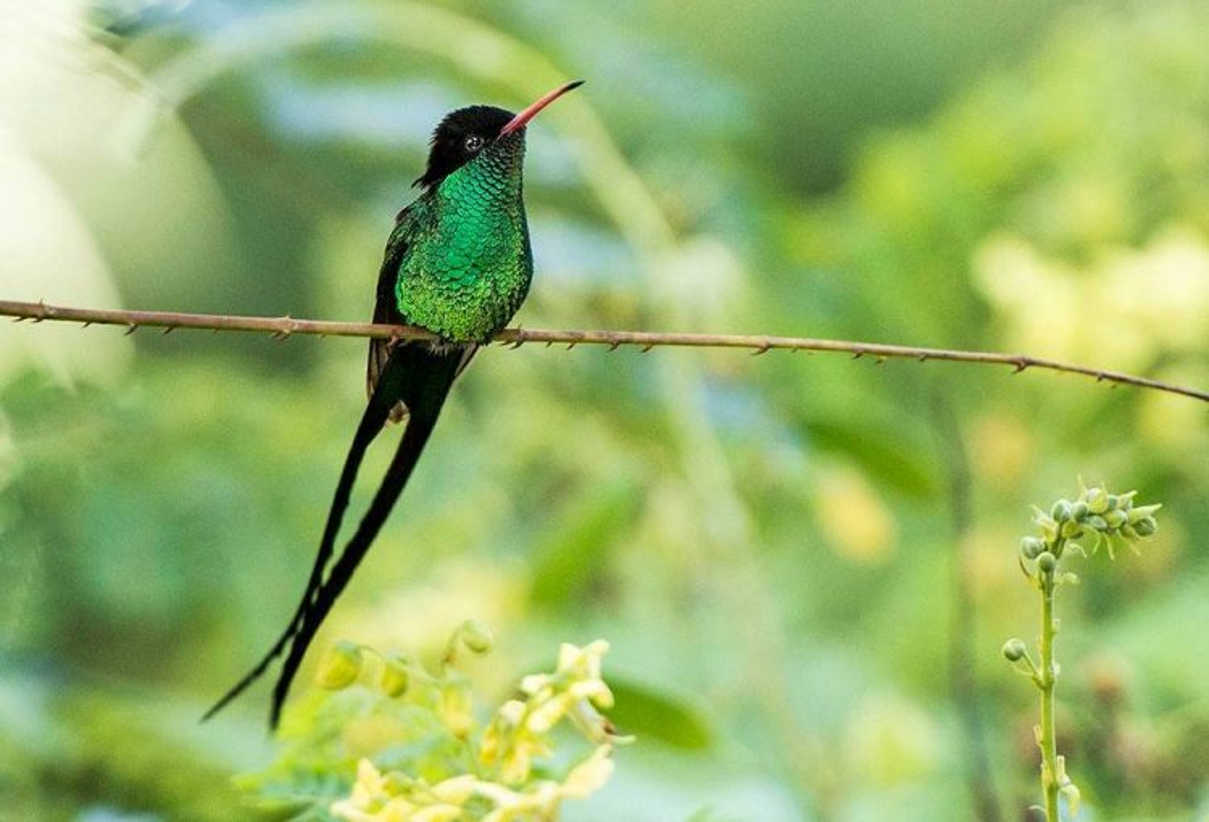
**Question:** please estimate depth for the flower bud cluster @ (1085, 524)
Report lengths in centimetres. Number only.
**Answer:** 58.5

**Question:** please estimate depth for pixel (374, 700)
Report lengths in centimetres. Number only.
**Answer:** 68.6

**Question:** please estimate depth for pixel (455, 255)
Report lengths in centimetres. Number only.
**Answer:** 68.9

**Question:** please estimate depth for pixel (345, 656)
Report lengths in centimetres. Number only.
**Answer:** 66.4

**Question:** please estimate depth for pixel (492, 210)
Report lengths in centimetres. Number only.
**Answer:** 69.0

